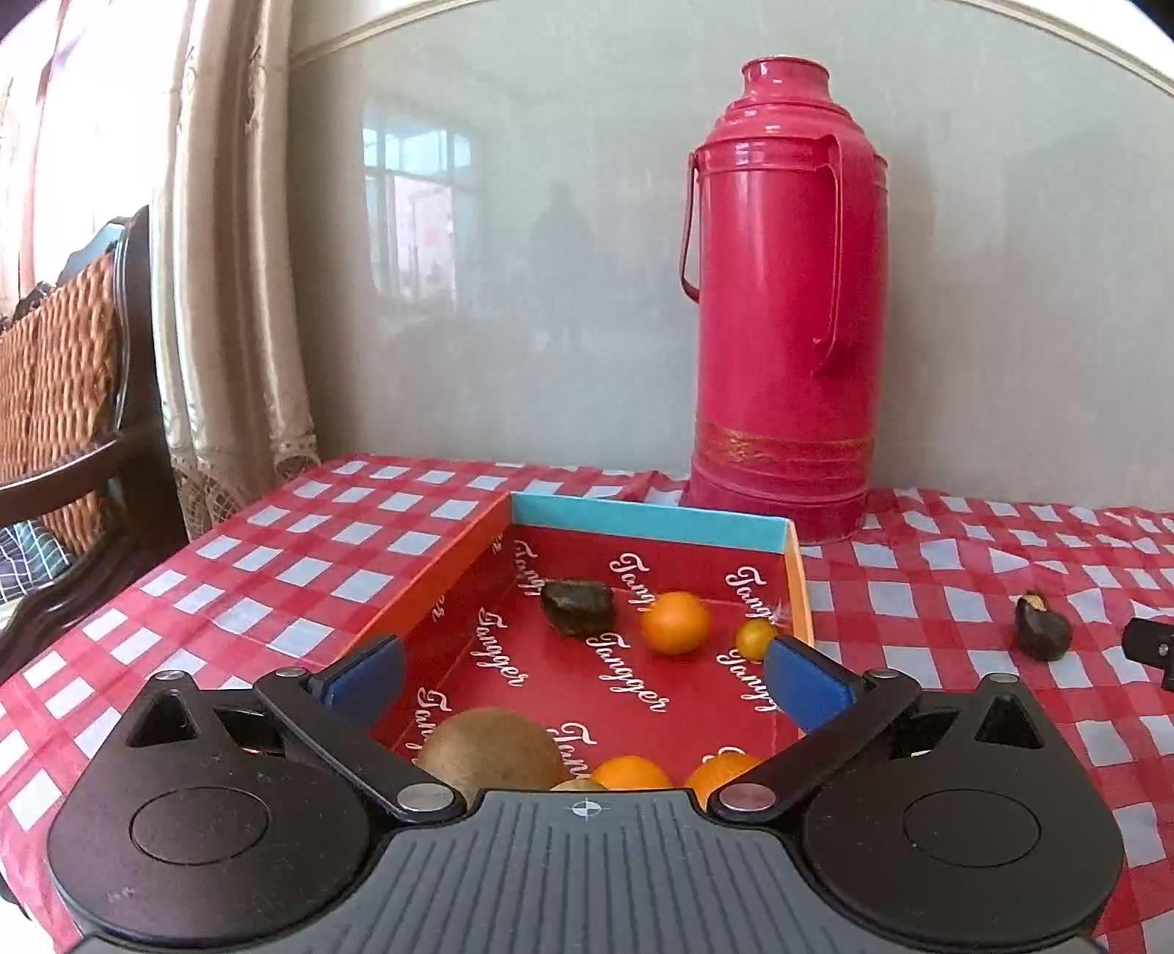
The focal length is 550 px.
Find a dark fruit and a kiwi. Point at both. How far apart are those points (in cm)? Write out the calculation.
Dark fruit: pixel (580, 607), depth ≈ 26.8 cm
Kiwi: pixel (475, 750), depth ≈ 16.2 cm
Difference across the image ≈ 4.3 cm
Depth difference = 26.8 − 16.2 = 10.6 cm
Total distance = √(difference across the image² + depth difference²) = √(4.3² + 10.6²) = 11.4 cm
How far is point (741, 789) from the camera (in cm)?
6.2
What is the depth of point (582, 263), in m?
0.482
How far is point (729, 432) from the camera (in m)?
0.370
